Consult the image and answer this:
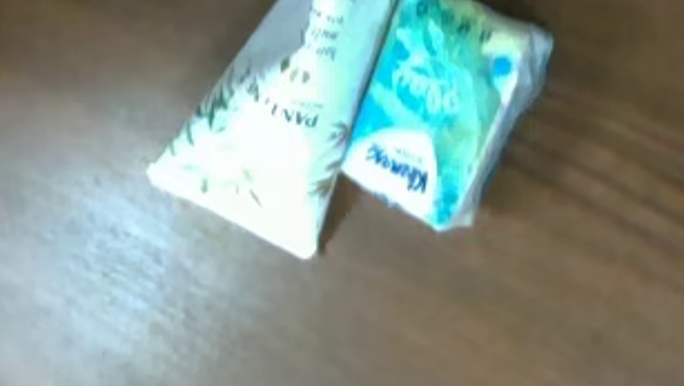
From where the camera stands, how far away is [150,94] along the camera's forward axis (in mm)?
349

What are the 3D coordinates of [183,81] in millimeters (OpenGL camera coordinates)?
(-72, 51, -337)

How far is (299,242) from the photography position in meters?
0.306

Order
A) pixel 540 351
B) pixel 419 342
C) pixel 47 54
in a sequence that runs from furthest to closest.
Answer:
pixel 47 54 > pixel 419 342 > pixel 540 351

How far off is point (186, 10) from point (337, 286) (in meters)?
0.140

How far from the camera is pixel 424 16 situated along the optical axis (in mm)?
240

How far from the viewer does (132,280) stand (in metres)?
0.376

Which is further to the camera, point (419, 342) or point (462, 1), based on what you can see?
point (419, 342)

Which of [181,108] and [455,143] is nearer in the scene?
[455,143]

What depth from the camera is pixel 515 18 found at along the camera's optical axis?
25.4 cm

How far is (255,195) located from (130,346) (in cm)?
14.5

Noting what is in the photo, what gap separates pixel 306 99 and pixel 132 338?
0.193m

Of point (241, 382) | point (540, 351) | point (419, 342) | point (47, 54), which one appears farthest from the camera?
point (47, 54)

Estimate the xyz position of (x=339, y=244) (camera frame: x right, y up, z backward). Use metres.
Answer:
(0.000, -0.022, -0.307)

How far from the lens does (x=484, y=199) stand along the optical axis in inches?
10.66

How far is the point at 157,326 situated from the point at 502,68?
0.232 m

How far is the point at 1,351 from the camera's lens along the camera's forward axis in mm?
446

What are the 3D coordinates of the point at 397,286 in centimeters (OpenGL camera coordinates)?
(2.3, -3.9, -29.6)

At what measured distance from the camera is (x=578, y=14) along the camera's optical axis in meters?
0.243

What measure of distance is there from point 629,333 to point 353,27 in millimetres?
145

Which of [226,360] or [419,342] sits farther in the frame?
[226,360]

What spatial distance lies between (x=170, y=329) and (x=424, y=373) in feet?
0.460

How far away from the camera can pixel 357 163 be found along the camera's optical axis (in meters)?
0.266
